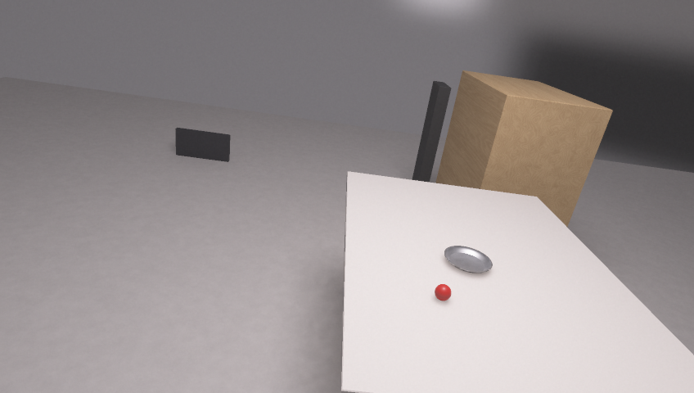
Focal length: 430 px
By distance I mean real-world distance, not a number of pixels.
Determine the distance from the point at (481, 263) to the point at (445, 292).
28.0 centimetres
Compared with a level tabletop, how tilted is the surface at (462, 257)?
0 deg
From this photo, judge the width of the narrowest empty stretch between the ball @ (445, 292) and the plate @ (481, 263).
13.8 centimetres
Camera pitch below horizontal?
24 deg
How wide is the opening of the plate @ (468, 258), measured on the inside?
14.0 centimetres
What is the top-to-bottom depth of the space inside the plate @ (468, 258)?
1.5 centimetres
